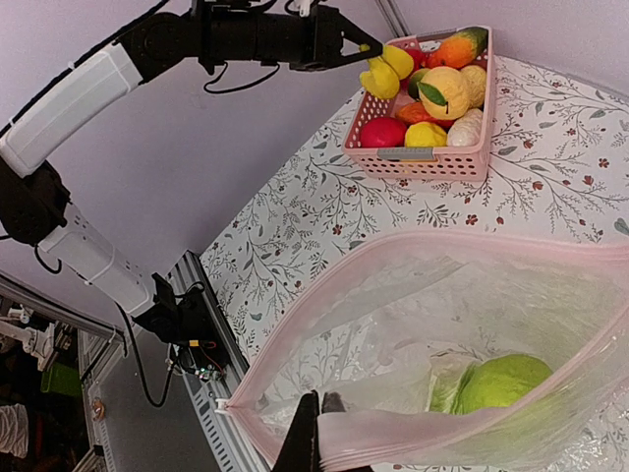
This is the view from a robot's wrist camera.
How far apart, point to point, are the spot at x=405, y=23 and the spot at x=44, y=140 in cm? Reply in plain English.
Looks like 75.8 centimeters.

For this image, determine the depth of the spot at x=44, y=140. Report lengths in cm. Reply in plain English.
Around 25.7 centimeters.

How far do you reckon the spot at x=344, y=210 is from the spot at x=387, y=59 in cm? Reply in plain English.
Approximately 24.7 centimeters.

How far does the camera sit from the spot at x=572, y=231 in cm? Reply in plain English.
I'd estimate 32.4 centimeters.

